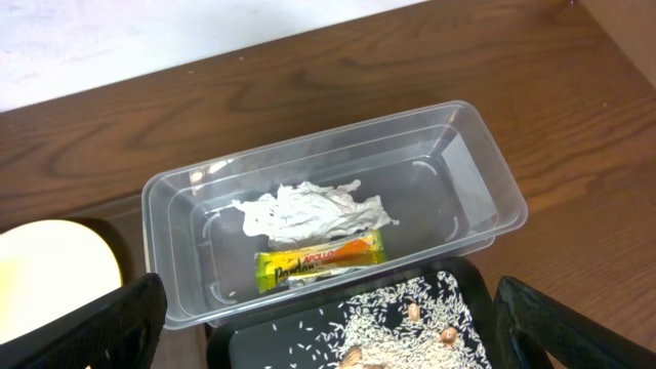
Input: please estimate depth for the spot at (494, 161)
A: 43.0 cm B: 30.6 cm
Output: B: 30.6 cm
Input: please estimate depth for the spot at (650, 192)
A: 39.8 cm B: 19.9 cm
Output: A: 39.8 cm
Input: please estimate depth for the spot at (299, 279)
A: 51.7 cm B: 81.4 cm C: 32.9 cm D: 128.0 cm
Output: C: 32.9 cm
